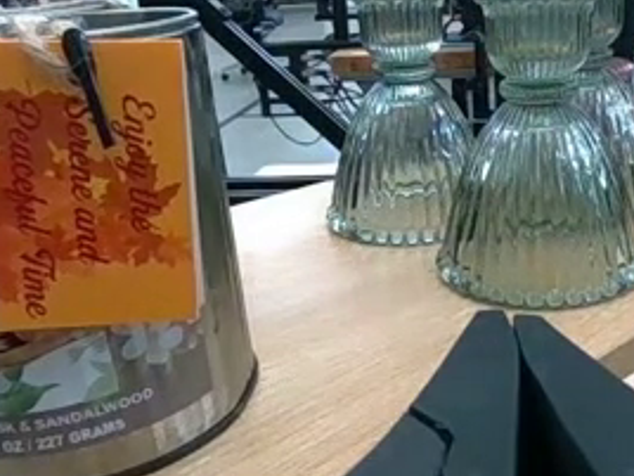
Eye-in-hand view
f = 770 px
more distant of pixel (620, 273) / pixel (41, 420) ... pixel (620, 273)
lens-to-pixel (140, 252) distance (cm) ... 14
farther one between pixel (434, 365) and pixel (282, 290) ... pixel (282, 290)
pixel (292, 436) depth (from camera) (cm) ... 18
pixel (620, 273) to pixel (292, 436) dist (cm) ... 11
